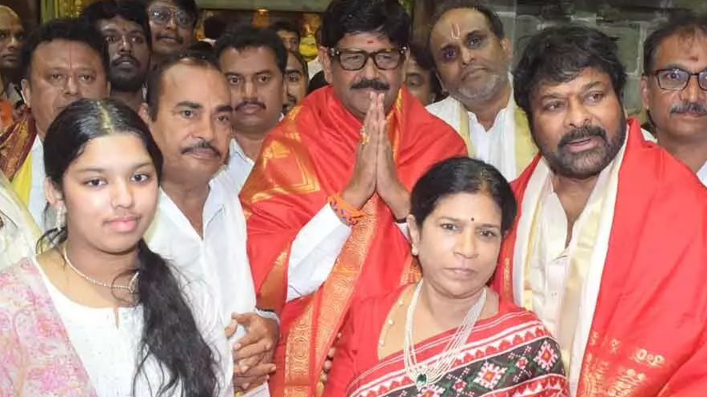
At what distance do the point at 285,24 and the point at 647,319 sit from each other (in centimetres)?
488

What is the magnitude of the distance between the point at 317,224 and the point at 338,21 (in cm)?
72

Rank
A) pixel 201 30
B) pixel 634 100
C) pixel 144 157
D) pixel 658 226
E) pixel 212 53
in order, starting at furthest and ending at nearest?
pixel 201 30 > pixel 634 100 > pixel 212 53 > pixel 658 226 > pixel 144 157

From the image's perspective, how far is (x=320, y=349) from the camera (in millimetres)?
2749

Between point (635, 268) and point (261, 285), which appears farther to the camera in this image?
point (261, 285)

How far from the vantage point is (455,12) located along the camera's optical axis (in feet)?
13.0

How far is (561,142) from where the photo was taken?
2.47m

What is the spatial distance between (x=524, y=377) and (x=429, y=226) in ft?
1.44

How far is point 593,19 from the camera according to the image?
627 centimetres

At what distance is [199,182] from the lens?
2.73m

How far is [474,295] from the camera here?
2278 millimetres

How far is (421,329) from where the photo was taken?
2.28 metres

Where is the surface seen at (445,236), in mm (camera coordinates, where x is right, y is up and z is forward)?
(227, -93, 2236)

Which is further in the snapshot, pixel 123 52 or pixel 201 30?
pixel 201 30

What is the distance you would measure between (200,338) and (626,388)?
1.06 meters

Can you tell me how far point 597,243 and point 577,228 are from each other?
109 millimetres

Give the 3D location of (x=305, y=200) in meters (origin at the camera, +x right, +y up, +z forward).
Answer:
(-0.16, -0.01, 3.01)

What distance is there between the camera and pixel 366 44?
308 cm

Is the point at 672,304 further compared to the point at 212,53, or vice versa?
the point at 212,53

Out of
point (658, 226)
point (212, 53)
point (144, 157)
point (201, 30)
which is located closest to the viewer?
point (144, 157)

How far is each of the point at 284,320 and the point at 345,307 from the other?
27cm

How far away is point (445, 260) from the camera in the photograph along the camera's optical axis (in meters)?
2.21

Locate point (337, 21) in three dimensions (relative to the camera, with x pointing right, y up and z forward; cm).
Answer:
(-5, 60, 310)
